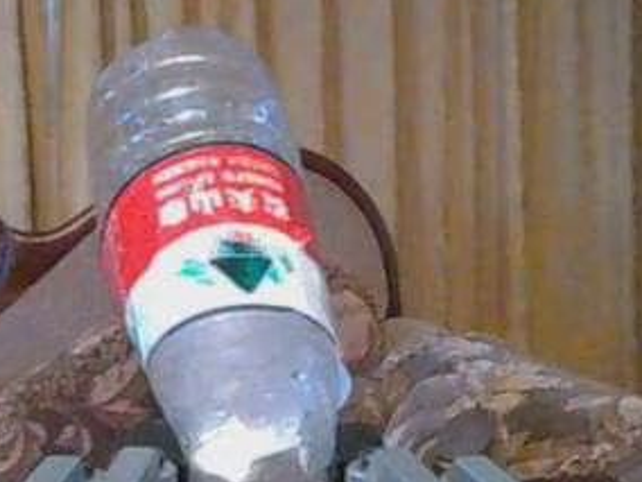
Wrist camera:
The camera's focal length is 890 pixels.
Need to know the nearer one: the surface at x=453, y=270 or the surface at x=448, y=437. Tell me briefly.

Going with the surface at x=448, y=437.

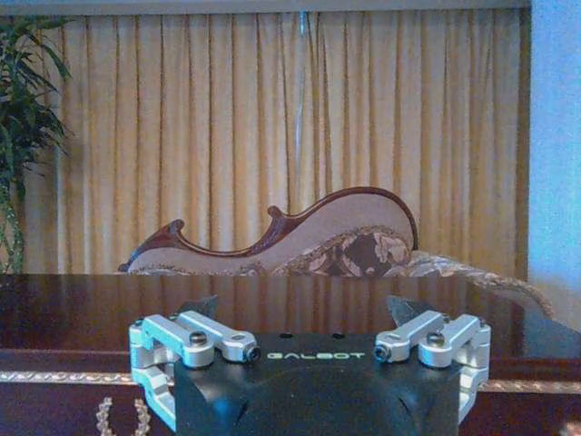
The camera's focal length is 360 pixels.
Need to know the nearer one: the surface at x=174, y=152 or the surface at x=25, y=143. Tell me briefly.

Going with the surface at x=25, y=143.

